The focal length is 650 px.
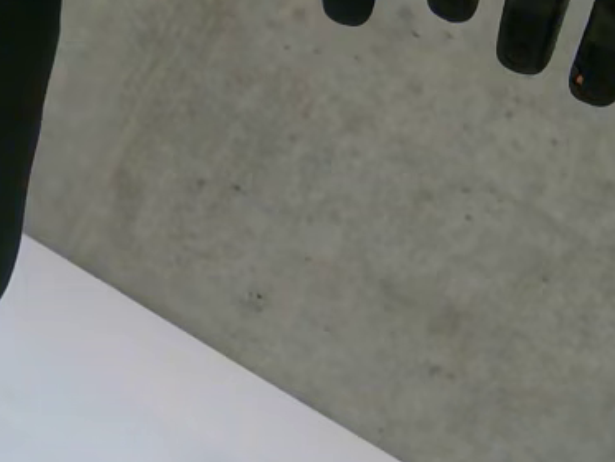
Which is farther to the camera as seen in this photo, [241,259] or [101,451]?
[241,259]

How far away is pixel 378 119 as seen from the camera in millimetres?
655

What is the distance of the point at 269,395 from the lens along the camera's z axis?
68.3cm

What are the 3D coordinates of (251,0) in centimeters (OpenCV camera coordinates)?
(-5.6, -23.2, 66.1)

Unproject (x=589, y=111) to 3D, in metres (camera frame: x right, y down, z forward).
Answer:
(0.272, -0.115, 0.620)

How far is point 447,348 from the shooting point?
0.674 meters

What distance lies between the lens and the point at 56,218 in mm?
729

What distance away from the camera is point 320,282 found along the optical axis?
688mm

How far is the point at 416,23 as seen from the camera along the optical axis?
637 mm

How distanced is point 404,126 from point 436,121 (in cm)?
3.1

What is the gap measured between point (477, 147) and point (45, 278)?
17.90 inches

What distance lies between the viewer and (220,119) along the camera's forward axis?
2.242 feet

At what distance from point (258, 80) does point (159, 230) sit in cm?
19.3

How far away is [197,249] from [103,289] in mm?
111

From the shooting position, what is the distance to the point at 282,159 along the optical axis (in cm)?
67.8

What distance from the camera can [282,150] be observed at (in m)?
0.677

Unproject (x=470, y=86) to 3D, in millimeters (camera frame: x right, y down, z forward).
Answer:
(160, -141, 636)

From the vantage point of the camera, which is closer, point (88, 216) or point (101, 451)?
point (101, 451)

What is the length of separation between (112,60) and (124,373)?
33.2 cm

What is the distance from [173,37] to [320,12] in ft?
0.509
